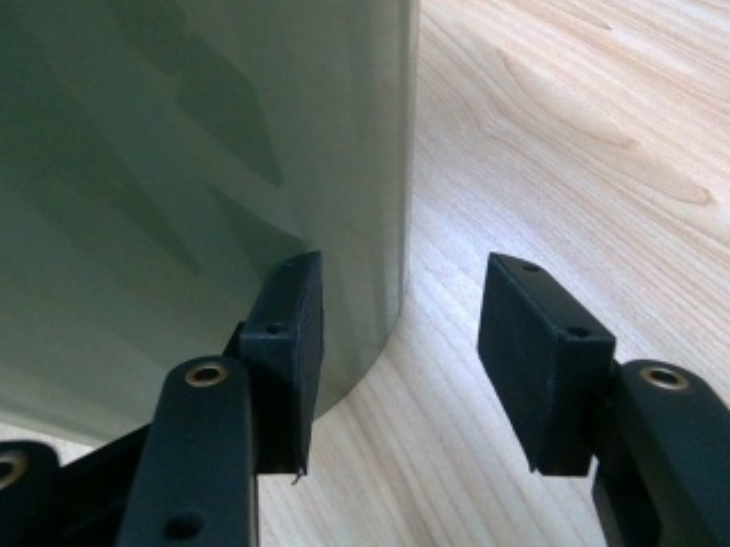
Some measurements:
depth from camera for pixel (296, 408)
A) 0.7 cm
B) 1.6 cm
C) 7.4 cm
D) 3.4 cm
C)
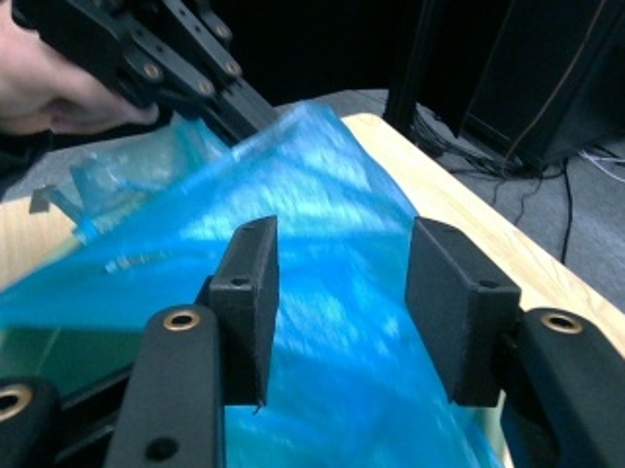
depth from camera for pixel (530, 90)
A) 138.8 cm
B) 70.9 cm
A)
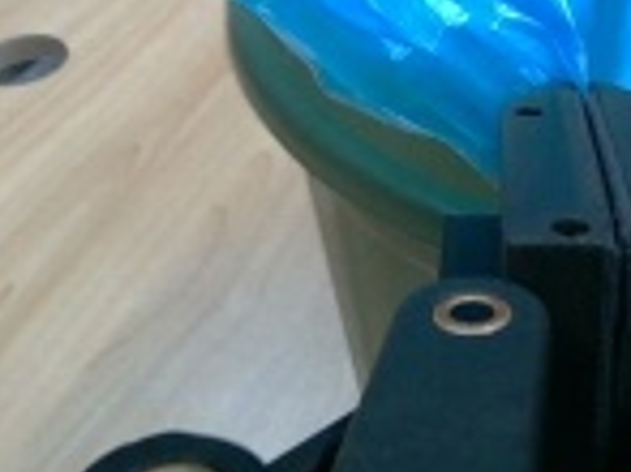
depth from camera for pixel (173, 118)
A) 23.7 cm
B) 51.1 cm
B)
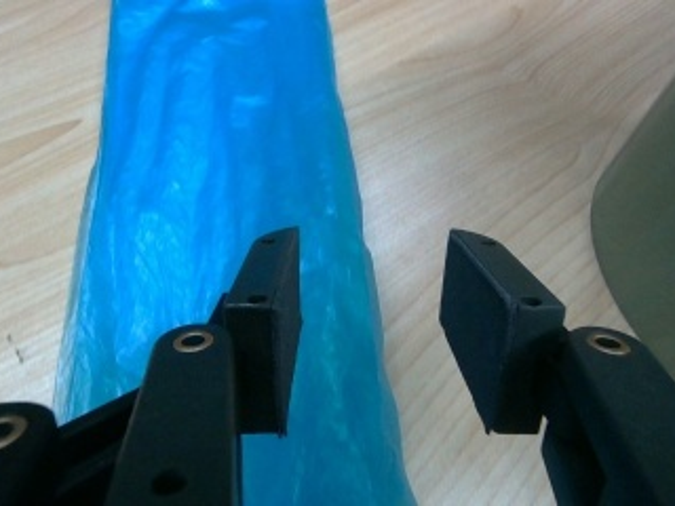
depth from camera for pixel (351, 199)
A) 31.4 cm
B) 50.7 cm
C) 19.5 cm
C)
